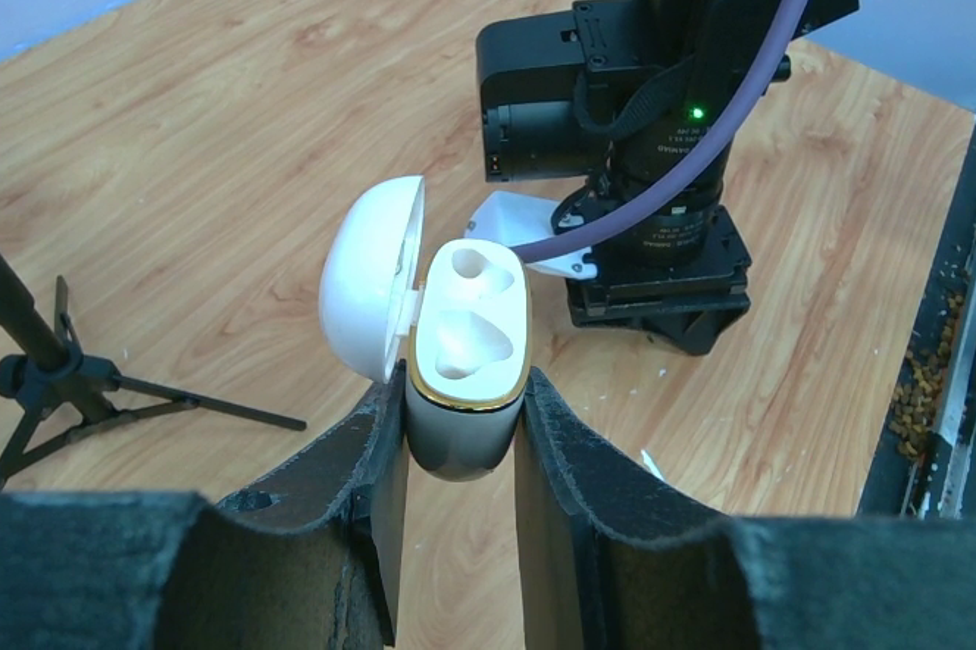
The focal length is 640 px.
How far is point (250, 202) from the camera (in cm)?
46.0
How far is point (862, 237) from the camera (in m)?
0.512
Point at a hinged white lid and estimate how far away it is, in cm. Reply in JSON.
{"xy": [366, 296], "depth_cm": 10.5}
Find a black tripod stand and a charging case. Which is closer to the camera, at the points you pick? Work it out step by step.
Black tripod stand: at (50, 377), depth ≈ 29.3 cm
Charging case: at (457, 312), depth ≈ 12.5 cm
Compare the depths: 12.5 < 29.3
Closer to the camera: charging case
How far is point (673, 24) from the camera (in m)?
0.236
